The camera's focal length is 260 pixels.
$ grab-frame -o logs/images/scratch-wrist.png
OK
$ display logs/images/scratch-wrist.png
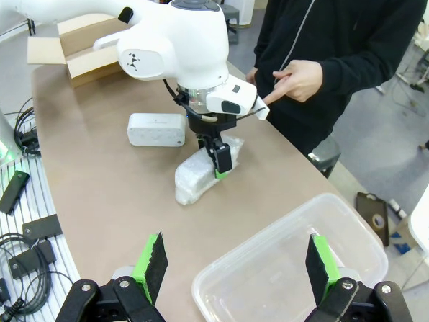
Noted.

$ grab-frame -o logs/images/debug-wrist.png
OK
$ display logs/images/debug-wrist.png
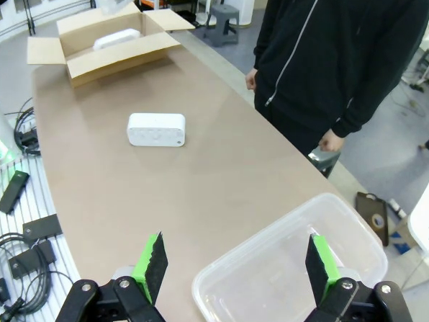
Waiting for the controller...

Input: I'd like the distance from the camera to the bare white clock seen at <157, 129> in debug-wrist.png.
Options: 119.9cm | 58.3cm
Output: 58.3cm
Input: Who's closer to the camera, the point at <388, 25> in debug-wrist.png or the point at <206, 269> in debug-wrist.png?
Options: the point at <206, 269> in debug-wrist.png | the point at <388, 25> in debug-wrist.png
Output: the point at <206, 269> in debug-wrist.png
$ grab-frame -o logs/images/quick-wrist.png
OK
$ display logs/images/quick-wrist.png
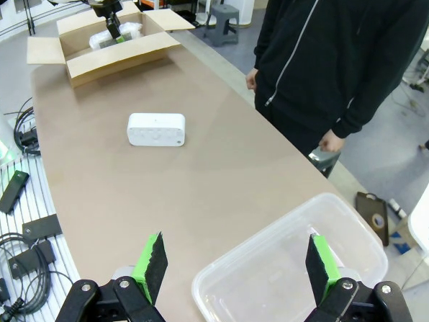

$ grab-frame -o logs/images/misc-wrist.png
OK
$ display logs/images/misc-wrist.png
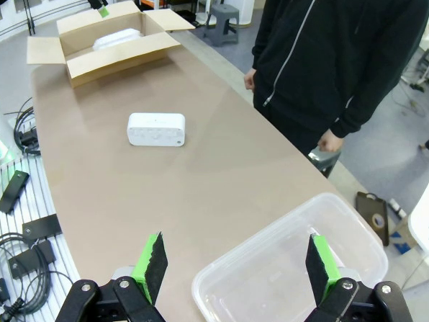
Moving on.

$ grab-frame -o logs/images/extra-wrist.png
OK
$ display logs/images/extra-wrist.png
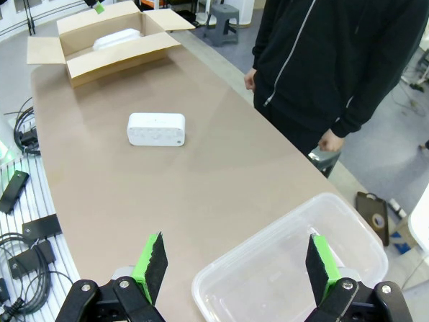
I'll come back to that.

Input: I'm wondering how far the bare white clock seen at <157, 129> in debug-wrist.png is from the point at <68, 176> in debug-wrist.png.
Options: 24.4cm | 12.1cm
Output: 24.4cm
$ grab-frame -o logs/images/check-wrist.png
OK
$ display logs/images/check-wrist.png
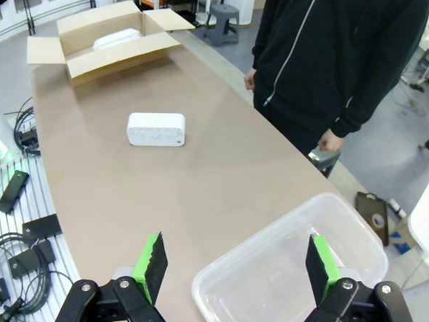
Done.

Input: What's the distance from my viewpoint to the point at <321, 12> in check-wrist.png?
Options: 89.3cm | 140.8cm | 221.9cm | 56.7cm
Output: 56.7cm
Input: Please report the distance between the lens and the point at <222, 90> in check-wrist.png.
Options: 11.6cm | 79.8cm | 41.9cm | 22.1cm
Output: 79.8cm
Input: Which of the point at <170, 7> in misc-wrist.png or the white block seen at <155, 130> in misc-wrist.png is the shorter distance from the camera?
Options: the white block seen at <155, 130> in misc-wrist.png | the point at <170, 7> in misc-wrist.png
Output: the white block seen at <155, 130> in misc-wrist.png
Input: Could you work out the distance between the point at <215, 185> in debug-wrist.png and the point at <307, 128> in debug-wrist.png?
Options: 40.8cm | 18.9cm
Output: 40.8cm
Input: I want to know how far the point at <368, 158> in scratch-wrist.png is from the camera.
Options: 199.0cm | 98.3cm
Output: 199.0cm
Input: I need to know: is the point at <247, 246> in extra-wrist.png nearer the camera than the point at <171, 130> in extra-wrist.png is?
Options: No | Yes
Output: Yes
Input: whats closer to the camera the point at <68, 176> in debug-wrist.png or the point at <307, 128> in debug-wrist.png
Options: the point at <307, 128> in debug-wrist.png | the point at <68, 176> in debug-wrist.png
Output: the point at <68, 176> in debug-wrist.png
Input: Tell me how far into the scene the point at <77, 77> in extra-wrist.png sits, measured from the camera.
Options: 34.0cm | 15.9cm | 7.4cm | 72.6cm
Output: 72.6cm
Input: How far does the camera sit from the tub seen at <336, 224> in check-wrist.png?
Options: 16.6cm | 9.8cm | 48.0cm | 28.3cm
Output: 48.0cm
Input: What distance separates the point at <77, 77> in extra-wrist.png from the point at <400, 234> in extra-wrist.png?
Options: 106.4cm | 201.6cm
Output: 201.6cm
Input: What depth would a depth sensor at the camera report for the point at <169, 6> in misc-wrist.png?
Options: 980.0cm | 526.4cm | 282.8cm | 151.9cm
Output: 282.8cm
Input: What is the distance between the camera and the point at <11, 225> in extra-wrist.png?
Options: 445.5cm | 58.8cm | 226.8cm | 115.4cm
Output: 58.8cm
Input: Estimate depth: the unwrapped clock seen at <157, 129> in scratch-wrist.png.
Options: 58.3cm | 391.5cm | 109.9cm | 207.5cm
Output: 58.3cm
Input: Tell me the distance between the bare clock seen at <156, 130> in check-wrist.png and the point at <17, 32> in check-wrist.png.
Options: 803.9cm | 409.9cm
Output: 409.9cm
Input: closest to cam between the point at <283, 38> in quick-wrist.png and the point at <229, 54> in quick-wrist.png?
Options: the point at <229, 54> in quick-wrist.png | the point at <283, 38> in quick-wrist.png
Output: the point at <283, 38> in quick-wrist.png
